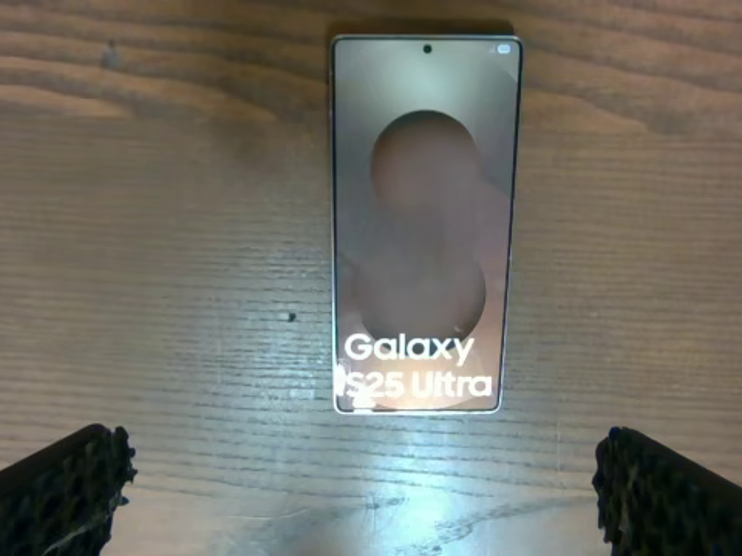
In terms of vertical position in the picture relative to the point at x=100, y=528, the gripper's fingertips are further up.
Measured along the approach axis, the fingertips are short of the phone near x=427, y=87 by 14.2 centimetres.
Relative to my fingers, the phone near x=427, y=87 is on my right.
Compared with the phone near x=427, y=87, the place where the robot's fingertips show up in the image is lower.
